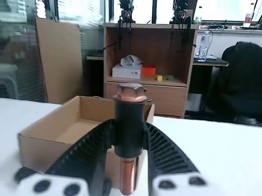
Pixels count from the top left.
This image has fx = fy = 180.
Q: How much farther than point <86, 157> is point <240, 49> from the camera, in feet?
A: 7.4 feet
Q: Guess how far the black sleeve at <129, 126> is from the lens. [feet]
A: 0.4 feet
Q: Let me check the distance from point <245, 39> to the copper bolt at <129, 93>. [feet]
A: 9.8 feet
Q: Seen from the camera, which is farther off, the copper bolt at <129, 93> or point <14, 71>?
A: Point <14, 71>
Q: Looking at this photo, what's the depth of point <153, 27>, in feet?
A: 4.3 feet
